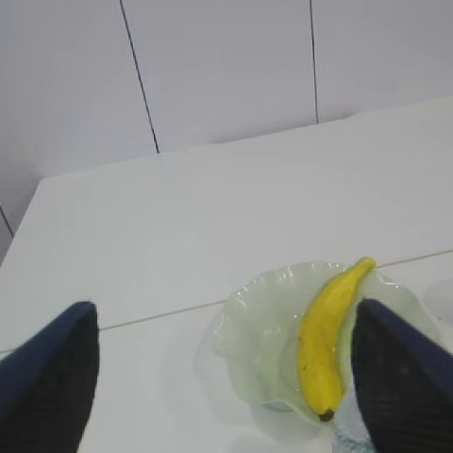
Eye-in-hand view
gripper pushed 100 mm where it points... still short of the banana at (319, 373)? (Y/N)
Y
